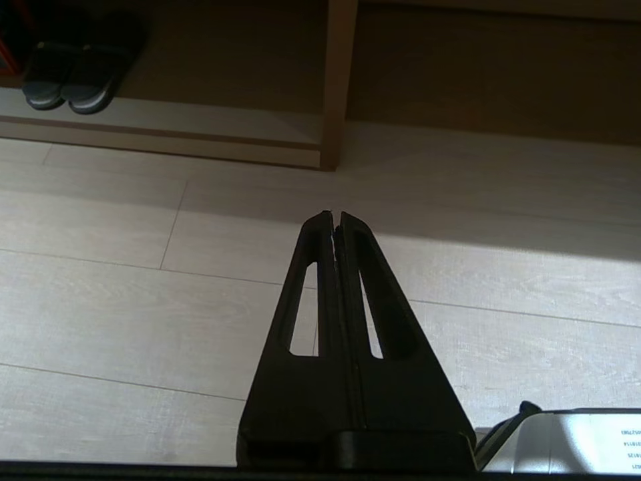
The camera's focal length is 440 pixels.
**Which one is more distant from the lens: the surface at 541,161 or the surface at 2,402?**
the surface at 541,161

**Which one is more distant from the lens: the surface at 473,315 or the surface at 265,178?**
the surface at 265,178

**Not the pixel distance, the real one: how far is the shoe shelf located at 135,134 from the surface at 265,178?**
~10.4 inches

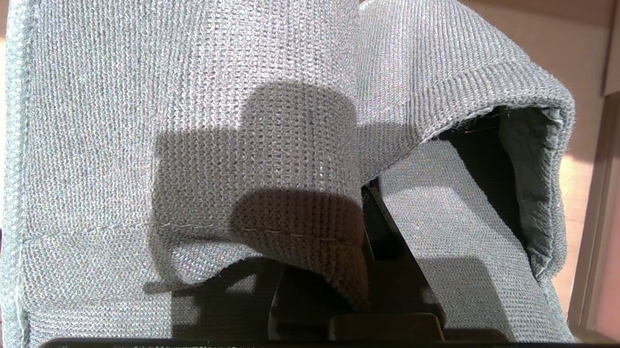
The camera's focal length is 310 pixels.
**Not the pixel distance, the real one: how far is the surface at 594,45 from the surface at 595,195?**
~11.7 inches

